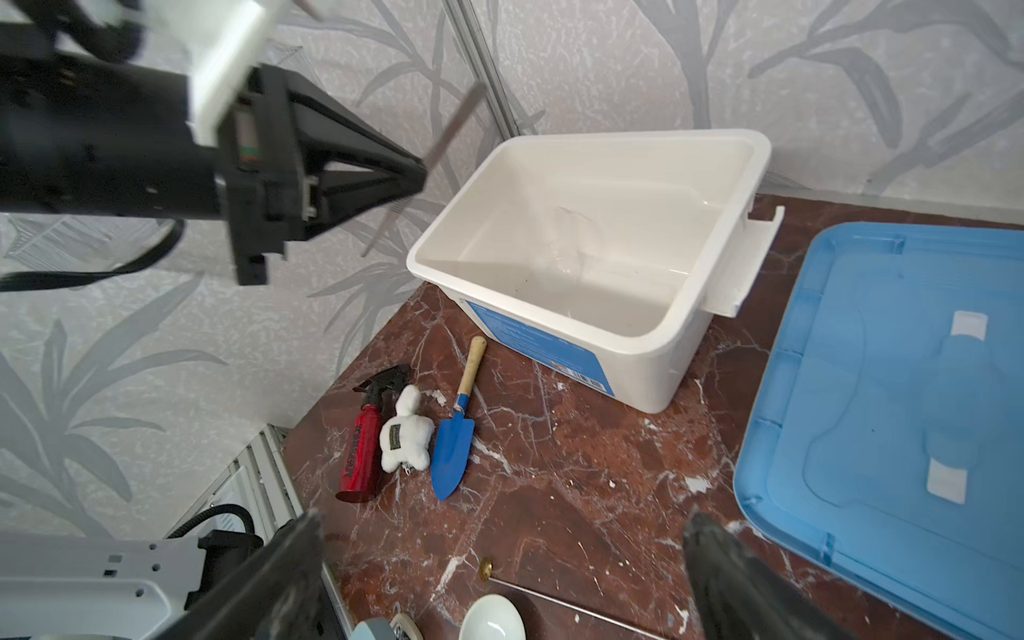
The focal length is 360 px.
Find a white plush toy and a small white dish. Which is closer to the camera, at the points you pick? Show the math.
White plush toy: pixel (407, 432), depth ≈ 46.8 cm
Small white dish: pixel (492, 621), depth ≈ 33.8 cm
Comparison: 33.8 < 46.8
Answer: small white dish
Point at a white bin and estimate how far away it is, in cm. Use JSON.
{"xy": [595, 241], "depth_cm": 52.7}
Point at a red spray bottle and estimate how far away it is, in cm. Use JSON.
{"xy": [360, 463], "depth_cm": 47.3}
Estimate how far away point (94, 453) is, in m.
0.53
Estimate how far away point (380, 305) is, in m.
0.74
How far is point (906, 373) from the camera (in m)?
0.32
